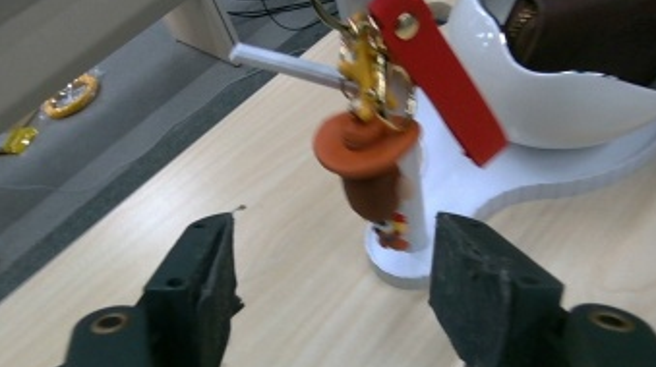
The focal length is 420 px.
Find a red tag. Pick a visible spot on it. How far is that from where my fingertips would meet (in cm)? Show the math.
Where the fingertips would meet: pixel (339, 238), depth ≈ 11.2 cm
Red tag: pixel (420, 49), depth ≈ 13.8 cm
Ahead = object depth - fingertip depth = 13.8 - 11.2 = 2.6 cm
Right of the fingertips ≈ 2.9 cm
Down from the fingertips ≈ -6.1 cm
Total distance = sqrt(ahead^2 + right^2 + down^2) = sqrt(2.6^2 + 2.9^2 + (-6.1)^2) = 7.2 cm
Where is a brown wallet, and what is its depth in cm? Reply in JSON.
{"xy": [610, 28], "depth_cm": 20.5}
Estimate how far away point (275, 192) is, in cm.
33.7
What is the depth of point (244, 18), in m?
2.139
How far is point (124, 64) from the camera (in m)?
2.318
